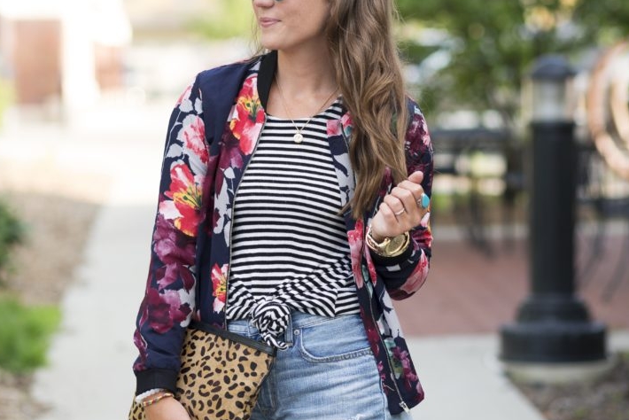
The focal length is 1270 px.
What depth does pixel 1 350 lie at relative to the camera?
6374 mm

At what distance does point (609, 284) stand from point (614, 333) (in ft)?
5.80

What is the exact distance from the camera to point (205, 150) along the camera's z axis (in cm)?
260

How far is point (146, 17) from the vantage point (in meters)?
61.4

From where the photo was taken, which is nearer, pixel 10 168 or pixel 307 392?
pixel 307 392

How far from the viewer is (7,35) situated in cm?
2791

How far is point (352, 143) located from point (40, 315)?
5.07 metres

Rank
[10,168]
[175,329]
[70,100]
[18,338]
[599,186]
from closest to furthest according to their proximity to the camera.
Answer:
[175,329], [18,338], [599,186], [10,168], [70,100]

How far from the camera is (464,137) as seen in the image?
37.9 feet

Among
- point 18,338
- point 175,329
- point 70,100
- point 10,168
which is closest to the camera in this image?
point 175,329

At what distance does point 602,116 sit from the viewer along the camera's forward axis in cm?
1300

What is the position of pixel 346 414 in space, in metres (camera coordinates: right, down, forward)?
(0.07, 0.41, 2.56)

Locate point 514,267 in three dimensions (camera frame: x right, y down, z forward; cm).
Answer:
(161, 46, 1020)

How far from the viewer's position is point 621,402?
5826 mm

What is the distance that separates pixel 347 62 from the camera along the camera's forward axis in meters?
2.63

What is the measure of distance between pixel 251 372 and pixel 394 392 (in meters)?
0.32

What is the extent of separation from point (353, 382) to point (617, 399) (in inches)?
141

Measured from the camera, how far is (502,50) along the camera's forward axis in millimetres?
12338

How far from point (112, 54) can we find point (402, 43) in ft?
122

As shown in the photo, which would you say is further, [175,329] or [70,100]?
[70,100]

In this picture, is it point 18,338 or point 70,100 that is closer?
point 18,338

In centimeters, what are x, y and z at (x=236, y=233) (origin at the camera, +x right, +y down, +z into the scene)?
(-16, 5, 258)

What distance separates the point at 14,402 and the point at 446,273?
15.7 ft
